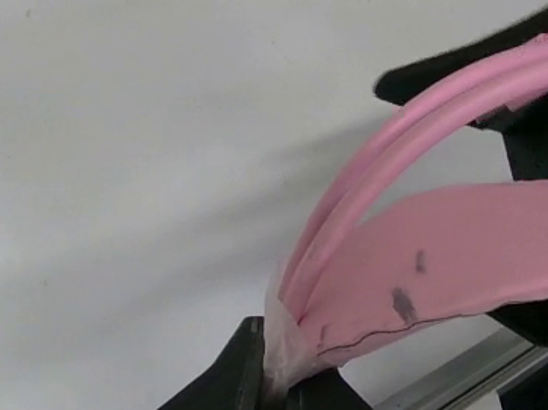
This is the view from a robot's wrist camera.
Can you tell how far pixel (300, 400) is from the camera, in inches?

Approx. 3.5 in.

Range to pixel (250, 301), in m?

Approx. 0.434 m.

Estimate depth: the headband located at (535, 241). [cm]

Approx. 10.7 cm.

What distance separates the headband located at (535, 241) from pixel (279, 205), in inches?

Approx. 13.8 in.

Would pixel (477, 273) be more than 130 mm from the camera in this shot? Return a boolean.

False

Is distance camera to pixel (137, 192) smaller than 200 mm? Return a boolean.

False

